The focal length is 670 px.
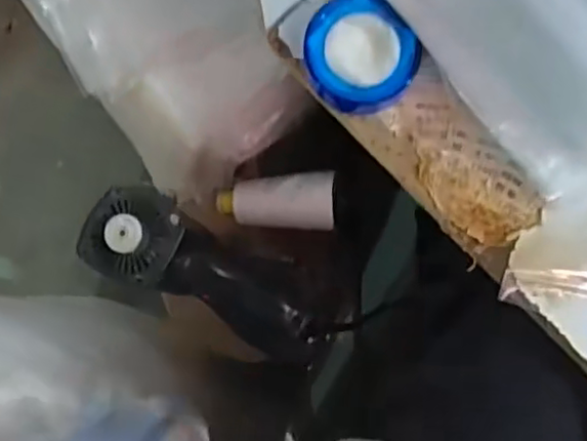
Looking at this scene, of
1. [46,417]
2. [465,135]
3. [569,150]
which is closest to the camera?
[569,150]

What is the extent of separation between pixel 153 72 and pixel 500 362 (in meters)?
0.38

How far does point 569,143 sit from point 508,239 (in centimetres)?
6.6

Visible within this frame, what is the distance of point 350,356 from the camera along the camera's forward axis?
2.787 ft

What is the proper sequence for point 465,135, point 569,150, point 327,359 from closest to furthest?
point 569,150, point 465,135, point 327,359

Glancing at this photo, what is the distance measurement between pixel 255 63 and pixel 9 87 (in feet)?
1.73

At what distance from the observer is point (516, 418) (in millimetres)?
439

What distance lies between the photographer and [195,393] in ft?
2.35

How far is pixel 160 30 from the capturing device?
0.58 meters

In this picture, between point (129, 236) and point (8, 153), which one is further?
point (8, 153)

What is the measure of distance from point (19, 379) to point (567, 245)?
39.9 cm

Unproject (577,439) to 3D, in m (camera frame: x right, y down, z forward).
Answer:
(0.177, 0.136, 0.420)

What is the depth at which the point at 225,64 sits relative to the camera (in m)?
0.57

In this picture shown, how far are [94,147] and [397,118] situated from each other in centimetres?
61.3

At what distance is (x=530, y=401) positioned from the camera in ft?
1.43

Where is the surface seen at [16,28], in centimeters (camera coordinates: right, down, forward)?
(-39.4, -27.4, 96.1)

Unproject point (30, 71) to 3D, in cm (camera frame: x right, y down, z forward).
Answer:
(-36.9, -21.0, 94.8)

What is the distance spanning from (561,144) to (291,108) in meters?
0.29

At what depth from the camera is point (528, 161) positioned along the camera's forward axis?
390mm

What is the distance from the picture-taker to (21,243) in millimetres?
916

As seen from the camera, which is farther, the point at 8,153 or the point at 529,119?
the point at 8,153

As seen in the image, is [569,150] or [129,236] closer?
[569,150]

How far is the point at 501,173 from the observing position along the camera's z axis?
40.8 cm
